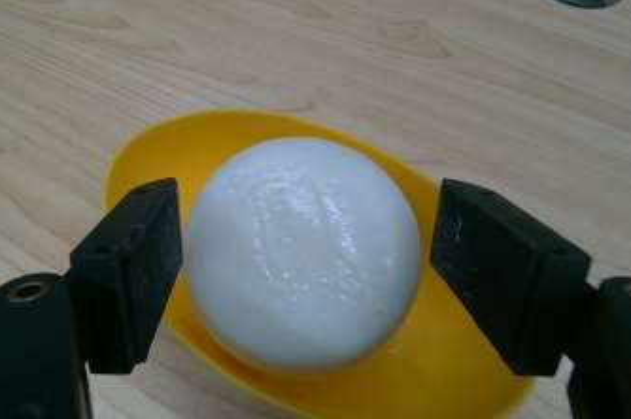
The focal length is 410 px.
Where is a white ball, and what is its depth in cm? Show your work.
Pixel: (303, 240)
Edge pixels: (302, 138), (302, 368)
Size in the image = 368 - 138 = 230 px
Real size ~ 6.1 cm
Distance from the camera = focal length * real size / size in the image = 410 * 6.1 / 230 = 10.9 cm
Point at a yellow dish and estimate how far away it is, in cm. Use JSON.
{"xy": [197, 140], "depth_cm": 13.7}
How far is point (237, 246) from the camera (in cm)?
10.5
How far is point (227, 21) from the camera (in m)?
0.228
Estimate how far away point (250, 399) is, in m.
0.146
